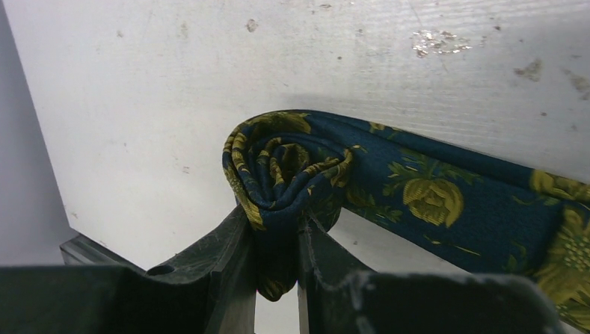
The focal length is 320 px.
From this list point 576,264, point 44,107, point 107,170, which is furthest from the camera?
point 44,107

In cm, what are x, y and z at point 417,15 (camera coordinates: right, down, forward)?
(5.2, -6.4, 13.8)

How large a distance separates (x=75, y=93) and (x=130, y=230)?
0.503 feet

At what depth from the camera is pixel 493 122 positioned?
13.3cm

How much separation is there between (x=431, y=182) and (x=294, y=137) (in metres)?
0.067

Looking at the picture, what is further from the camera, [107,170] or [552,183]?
[107,170]

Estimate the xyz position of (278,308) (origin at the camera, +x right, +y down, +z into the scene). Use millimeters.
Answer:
(-13, 107, 243)

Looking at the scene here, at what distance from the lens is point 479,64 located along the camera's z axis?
130 mm

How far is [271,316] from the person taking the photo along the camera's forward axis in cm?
25.3

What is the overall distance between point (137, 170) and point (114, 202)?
0.255ft

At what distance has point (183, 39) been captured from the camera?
217 millimetres

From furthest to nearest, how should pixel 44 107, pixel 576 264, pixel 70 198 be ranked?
pixel 70 198, pixel 44 107, pixel 576 264

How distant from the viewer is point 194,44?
0.213m

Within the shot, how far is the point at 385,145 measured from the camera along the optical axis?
0.151m

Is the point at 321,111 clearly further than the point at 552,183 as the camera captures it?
Yes

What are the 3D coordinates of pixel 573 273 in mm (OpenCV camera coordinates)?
(104, 40, 121)

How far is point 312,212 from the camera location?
0.127m

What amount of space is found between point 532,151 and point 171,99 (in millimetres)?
224

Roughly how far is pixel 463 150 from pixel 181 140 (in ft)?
0.644

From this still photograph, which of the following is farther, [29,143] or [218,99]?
[29,143]

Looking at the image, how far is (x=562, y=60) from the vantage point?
116 mm

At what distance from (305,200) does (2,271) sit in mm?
100

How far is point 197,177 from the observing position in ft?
0.828
